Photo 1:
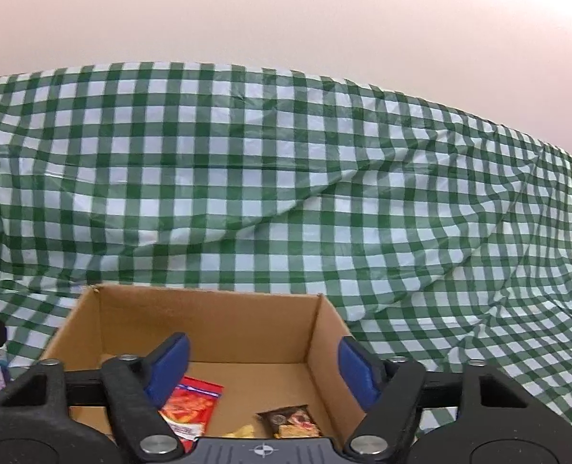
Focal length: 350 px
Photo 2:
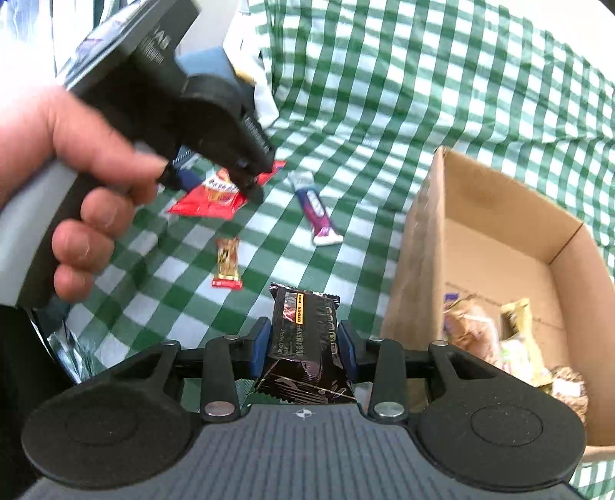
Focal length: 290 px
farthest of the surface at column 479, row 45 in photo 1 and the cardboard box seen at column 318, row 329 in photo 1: the surface at column 479, row 45 in photo 1
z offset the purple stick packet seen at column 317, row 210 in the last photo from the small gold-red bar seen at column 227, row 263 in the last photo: 2.9 in
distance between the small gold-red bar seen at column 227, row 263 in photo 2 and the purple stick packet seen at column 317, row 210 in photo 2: 5.8 in
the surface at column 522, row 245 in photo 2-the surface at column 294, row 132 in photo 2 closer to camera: the surface at column 522, row 245 in photo 2
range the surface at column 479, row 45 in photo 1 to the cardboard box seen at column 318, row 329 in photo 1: 38.4 in
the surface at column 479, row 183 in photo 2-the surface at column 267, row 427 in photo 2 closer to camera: the surface at column 267, row 427 in photo 2
